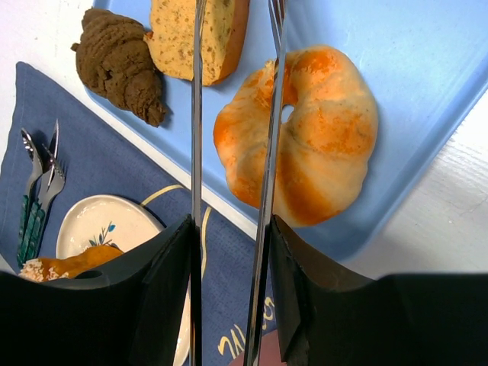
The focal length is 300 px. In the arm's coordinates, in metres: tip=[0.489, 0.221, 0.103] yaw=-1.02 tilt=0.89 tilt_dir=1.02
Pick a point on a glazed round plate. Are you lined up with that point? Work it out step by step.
Glazed round plate: pixel (102, 219)
Where the gripper would land if lowered straight down: (287, 199)
Gap right in the image ≈ -0.210 m
Gap up in the image ≈ -0.040 m
Image right, in the arm's axes = (cos(yaw), sin(yaw)) = (cos(-1.02), sin(-1.02)) = (0.523, -0.852)
Image up, in the arm's axes = (-sin(yaw), cos(yaw)) = (0.852, 0.523)
Move = gap right · image right + gap up · image up = -0.210 · (0.523, -0.852) + (-0.040) · (0.852, 0.523) = (-0.144, 0.158) m
Goal = tip + move = (0.489, 0.221) + (-0.144, 0.158) = (0.345, 0.379) m
Distance to move = √((-0.144)² + 0.158²) = 0.214 m
Lined up (within 0.02 m)? 0.214 ≥ 0.02, so no
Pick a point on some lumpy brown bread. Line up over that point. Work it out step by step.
Lumpy brown bread: pixel (116, 68)
Where the gripper would land if lowered straight down: (287, 199)
Gap right in the image ≈ -0.129 m
Gap up in the image ≈ 0.098 m
Image right, in the arm's axes = (cos(yaw), sin(yaw)) = (cos(-1.02), sin(-1.02)) = (0.523, -0.852)
Image up, in the arm's axes = (-sin(yaw), cos(yaw)) = (0.852, 0.523)
Move = gap right · image right + gap up · image up = -0.129 · (0.523, -0.852) + 0.098 · (0.852, 0.523) = (0.016, 0.161) m
Goal = tip + move = (0.489, 0.221) + (0.016, 0.161) = (0.505, 0.382) m
Distance to move = √(0.016² + 0.161²) = 0.162 m
Lined up to begin with (within 0.02 m)? 0.162 ≥ 0.02, so no
